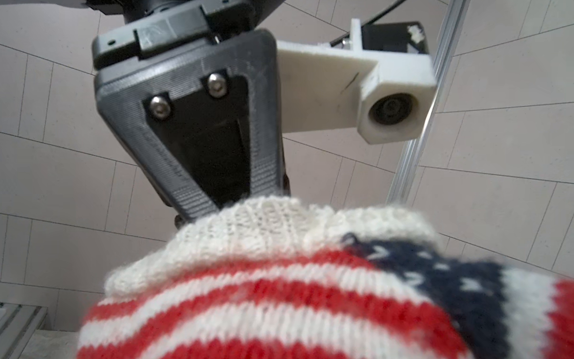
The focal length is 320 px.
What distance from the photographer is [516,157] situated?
634mm

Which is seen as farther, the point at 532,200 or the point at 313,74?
the point at 532,200

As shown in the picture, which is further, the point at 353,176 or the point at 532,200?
the point at 353,176

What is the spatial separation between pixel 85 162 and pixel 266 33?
0.590m

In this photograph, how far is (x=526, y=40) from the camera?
0.683 m

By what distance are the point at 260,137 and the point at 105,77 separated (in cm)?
5.6

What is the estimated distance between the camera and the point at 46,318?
563 mm

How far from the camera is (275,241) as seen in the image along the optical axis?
62 millimetres

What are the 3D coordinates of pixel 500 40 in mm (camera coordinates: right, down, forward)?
(425, -252, 731)

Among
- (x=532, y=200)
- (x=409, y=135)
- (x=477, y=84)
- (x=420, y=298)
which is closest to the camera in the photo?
(x=420, y=298)

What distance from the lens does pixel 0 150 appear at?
0.529 metres

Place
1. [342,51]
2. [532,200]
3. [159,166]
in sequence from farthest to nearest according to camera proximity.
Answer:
[532,200] → [342,51] → [159,166]

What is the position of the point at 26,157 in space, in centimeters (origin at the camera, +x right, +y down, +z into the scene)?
(-46.5, -3.6, 54.3)

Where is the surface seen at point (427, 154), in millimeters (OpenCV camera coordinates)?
(334, -48, 816)

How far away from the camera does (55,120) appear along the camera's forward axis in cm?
55.7

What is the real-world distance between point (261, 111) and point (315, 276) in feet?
0.218

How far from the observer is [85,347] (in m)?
0.060

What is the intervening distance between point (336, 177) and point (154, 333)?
2.489 feet

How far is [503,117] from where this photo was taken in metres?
0.679

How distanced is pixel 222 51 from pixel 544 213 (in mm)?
642

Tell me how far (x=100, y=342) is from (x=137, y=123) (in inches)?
2.59

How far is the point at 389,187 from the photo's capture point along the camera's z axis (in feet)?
2.792

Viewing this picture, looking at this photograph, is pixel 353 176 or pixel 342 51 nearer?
pixel 342 51
